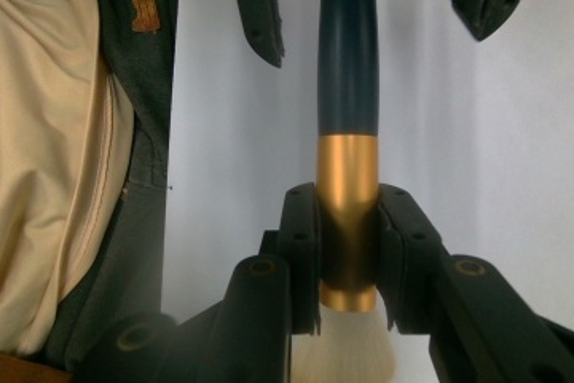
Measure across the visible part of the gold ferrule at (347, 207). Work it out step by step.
Actual span ~ 4.1 cm
Opposite edges: (347, 134), (347, 310)
Span in the image = 310 - 134 = 176 px
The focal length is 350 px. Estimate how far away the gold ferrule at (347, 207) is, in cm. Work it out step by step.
Depth = focal length * actual span / span in the image = 350 * 4.1 / 176 = 8.2 cm
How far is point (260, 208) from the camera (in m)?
0.168
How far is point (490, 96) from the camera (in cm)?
15.1
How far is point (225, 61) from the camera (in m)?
0.172
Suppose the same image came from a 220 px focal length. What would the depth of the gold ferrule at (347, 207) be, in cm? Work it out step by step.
Depth = focal length * actual span / span in the image = 220 * 4.1 / 176 = 5.1 cm
